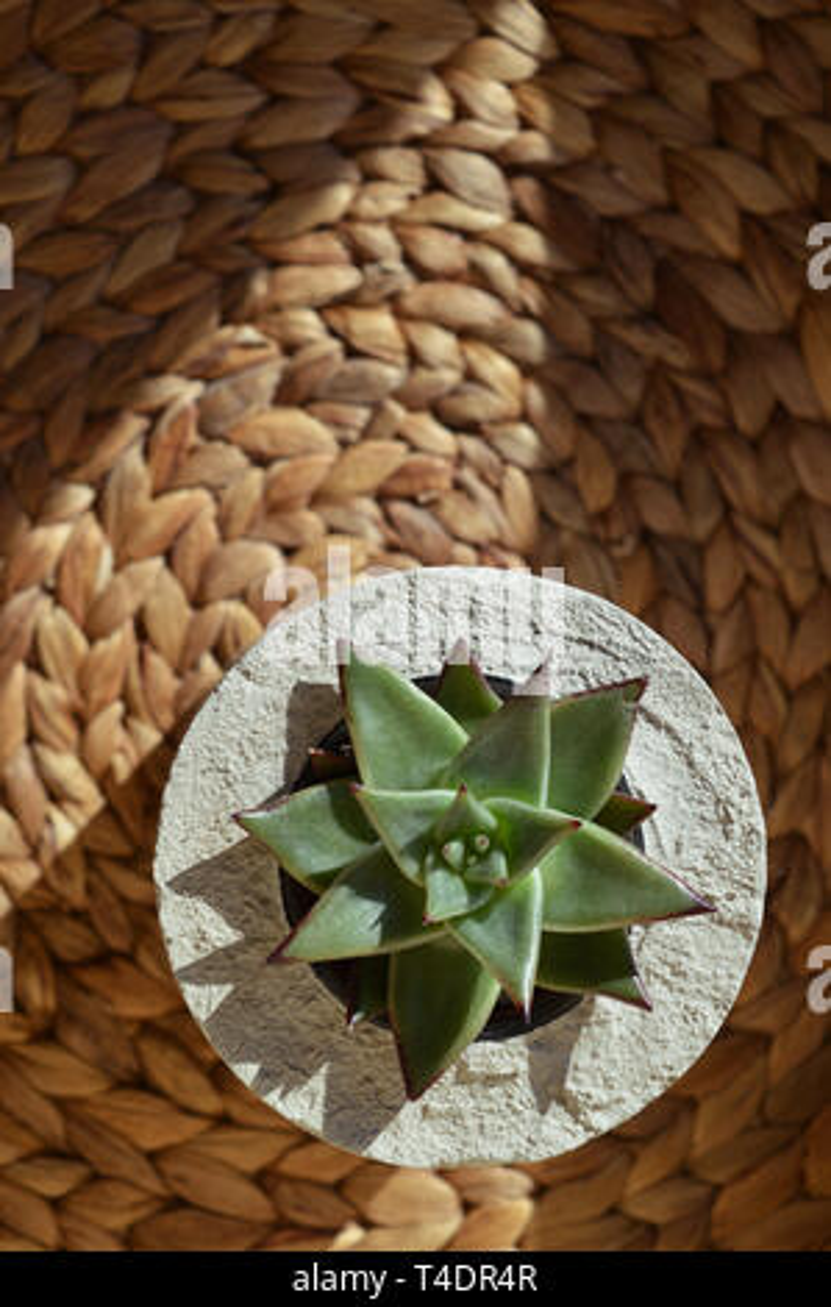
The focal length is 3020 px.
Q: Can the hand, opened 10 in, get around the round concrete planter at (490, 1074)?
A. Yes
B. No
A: A
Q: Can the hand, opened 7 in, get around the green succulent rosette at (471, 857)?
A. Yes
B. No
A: A
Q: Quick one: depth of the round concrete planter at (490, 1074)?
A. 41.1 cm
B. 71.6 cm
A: B
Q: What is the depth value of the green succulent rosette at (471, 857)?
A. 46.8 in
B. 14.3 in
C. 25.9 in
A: C
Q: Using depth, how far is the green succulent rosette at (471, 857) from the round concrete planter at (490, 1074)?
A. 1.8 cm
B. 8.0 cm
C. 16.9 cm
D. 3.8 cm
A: B
